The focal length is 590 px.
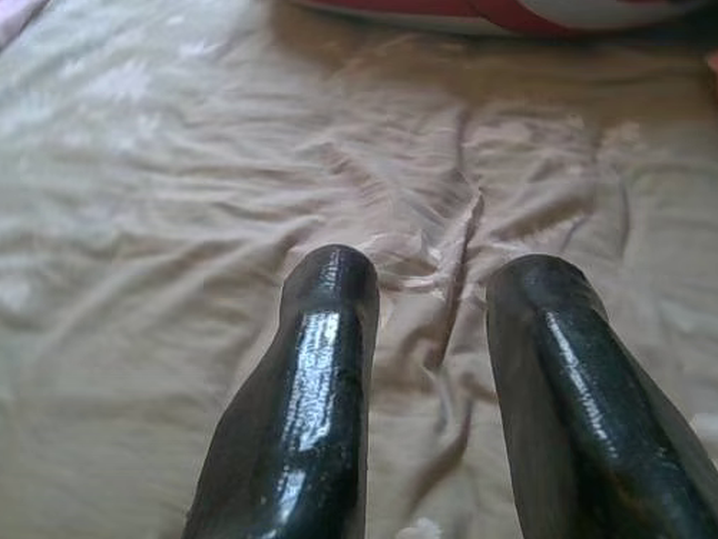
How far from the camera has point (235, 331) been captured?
0.411 metres

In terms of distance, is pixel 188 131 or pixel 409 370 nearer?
pixel 409 370

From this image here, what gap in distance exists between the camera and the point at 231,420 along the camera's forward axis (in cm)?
7.0

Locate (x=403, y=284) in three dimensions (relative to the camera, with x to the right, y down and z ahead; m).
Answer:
(0.033, 0.011, 0.431)

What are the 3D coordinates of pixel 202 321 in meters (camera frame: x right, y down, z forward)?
(-0.111, 0.037, 0.417)

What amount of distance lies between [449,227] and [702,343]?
207mm

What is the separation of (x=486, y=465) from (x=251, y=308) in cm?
19.6

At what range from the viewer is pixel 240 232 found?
0.479 metres

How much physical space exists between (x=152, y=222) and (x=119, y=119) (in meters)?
0.175

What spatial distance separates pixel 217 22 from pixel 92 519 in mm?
633

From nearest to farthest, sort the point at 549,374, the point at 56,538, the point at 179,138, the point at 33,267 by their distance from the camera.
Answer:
the point at 549,374 → the point at 56,538 → the point at 33,267 → the point at 179,138

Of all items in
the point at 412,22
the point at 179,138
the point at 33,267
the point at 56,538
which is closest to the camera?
the point at 56,538

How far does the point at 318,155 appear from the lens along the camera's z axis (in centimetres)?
55.4

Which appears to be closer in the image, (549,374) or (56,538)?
(549,374)

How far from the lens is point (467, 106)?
61.2 centimetres

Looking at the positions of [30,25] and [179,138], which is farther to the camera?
[30,25]

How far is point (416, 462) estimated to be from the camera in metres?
0.330

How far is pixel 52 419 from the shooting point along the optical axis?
1.205 ft

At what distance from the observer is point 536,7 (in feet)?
2.068

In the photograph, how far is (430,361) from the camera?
383 millimetres

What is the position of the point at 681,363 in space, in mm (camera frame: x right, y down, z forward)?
(217, 64, 378)

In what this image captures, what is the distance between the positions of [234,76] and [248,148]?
145 millimetres
